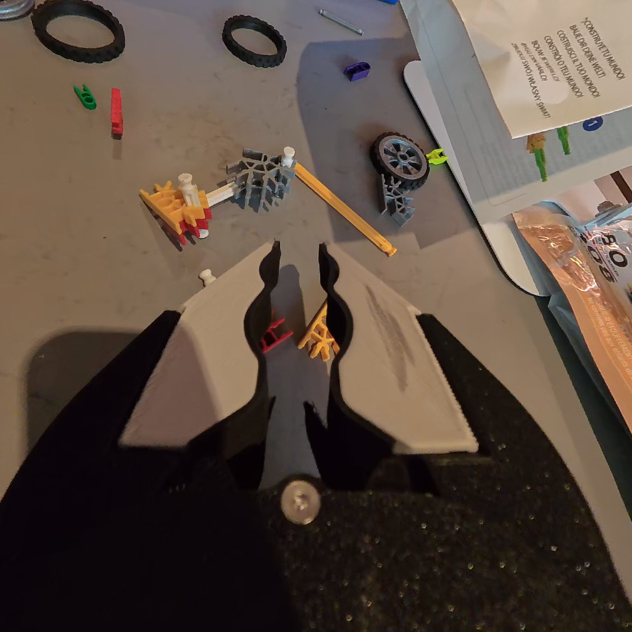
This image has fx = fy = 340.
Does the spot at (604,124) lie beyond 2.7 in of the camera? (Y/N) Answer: Y.
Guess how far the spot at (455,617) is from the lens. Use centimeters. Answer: Roughly 4.6 cm from the viewpoint.
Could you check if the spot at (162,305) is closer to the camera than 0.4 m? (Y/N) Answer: Y.
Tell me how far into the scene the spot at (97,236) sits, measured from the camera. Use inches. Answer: The spot at (97,236) sits about 6.0 in away.
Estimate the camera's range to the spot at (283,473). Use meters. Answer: About 0.152 m.
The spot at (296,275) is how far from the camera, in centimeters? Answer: 18.3 cm from the camera.
